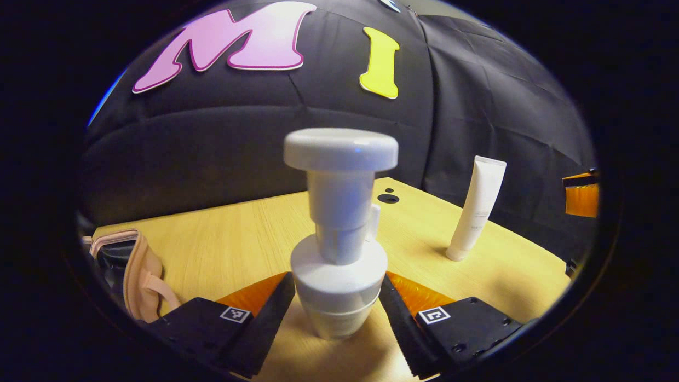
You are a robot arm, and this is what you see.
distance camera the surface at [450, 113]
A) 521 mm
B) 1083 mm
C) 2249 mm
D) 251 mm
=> A) 521 mm
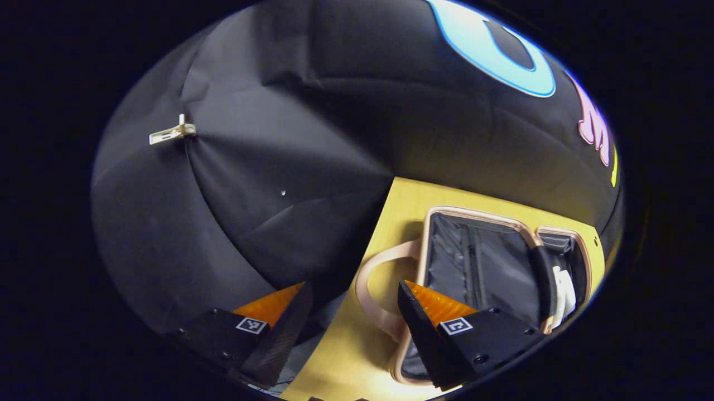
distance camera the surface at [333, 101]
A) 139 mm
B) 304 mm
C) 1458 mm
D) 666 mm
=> B) 304 mm
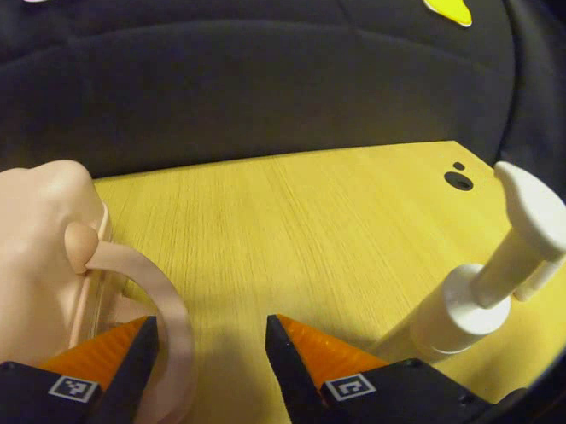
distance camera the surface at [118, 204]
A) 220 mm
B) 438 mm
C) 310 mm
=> C) 310 mm
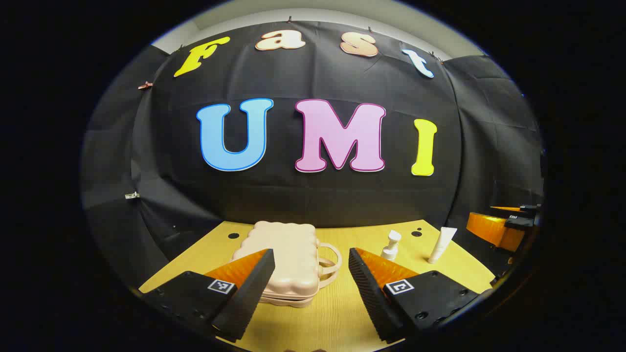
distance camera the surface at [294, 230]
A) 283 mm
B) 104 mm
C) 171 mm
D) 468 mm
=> D) 468 mm
